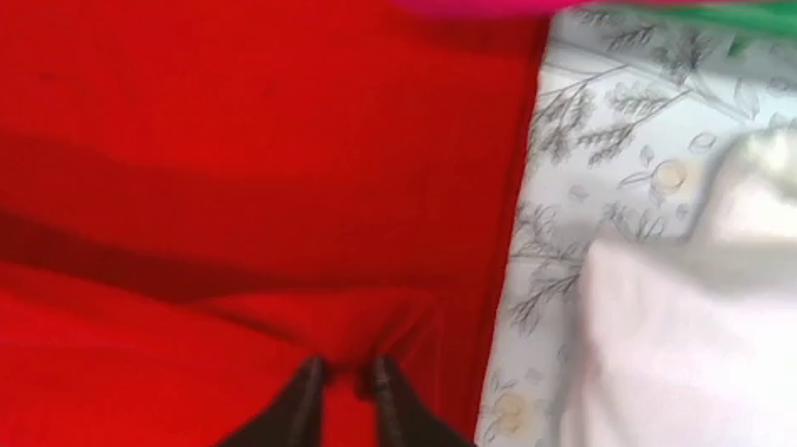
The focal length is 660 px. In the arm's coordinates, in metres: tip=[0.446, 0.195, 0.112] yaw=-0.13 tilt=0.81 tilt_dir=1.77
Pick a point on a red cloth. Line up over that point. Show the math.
Red cloth: pixel (145, 160)
Going straight down, the gripper lands at: (434, 311)
Offset right in the picture ~ -0.119 m
Offset up in the picture ~ 0.056 m
Picture right, in the arm's axes = (cos(yaw), sin(yaw)) = (cos(-0.13), sin(-0.13)) = (0.992, -0.130)
Picture up, in the arm's axes = (-sin(yaw), cos(yaw)) = (0.130, 0.992)
Move = offset right * picture right + offset up * picture up = -0.119 * (0.992, -0.130) + 0.056 * (0.130, 0.992) = (-0.111, 0.071) m
New position = tip + move = (0.446, 0.195) + (-0.111, 0.071) = (0.335, 0.266) m
Length of the move = sqrt((-0.111)**2 + 0.071**2) = 0.132 m
Lined up before moving (within 0.02 m)? 0.132 >= 0.02, so no
